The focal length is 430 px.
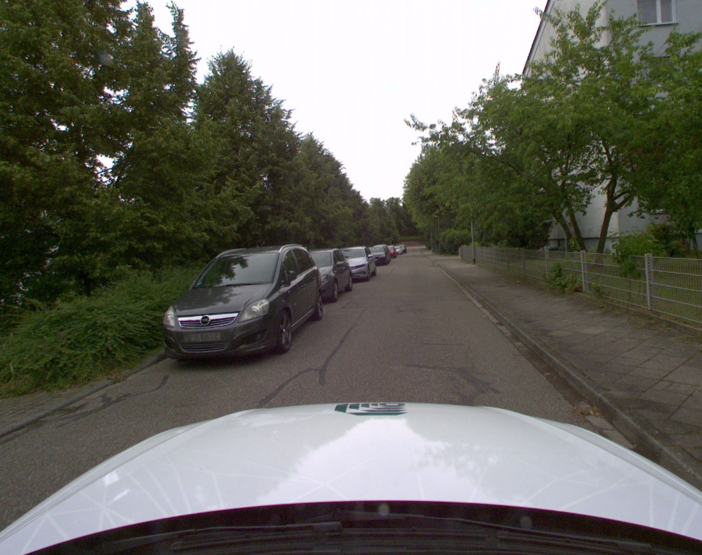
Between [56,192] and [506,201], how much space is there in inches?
424

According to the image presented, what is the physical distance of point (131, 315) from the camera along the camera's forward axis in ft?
22.4

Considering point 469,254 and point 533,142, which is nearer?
point 533,142

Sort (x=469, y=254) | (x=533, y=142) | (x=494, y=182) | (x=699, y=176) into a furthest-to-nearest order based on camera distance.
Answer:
(x=469, y=254), (x=494, y=182), (x=533, y=142), (x=699, y=176)

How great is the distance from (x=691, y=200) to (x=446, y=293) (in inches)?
240

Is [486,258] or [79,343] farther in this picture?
[486,258]

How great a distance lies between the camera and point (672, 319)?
19.6ft

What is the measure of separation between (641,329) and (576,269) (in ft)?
12.6

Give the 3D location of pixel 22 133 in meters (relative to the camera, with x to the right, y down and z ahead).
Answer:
(-6.85, -2.98, 8.98)

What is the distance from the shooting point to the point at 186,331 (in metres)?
5.87

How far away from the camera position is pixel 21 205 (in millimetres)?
8313

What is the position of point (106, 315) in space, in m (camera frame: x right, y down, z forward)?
(-3.60, 0.54, 6.56)

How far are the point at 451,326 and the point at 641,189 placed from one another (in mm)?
5396

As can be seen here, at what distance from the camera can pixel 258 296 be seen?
6076 mm

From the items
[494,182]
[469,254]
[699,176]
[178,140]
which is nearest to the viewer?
[699,176]

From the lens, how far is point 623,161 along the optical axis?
9.31 meters

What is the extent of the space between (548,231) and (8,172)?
21.6 meters

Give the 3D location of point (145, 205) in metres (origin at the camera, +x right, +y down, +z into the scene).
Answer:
(-5.21, -1.83, 10.98)

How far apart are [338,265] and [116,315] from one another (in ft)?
22.3

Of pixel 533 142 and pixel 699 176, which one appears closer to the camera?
pixel 699 176

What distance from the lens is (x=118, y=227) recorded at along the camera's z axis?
8.56 meters

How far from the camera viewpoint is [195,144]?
9.55 meters

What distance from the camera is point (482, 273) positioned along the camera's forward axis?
17153 mm
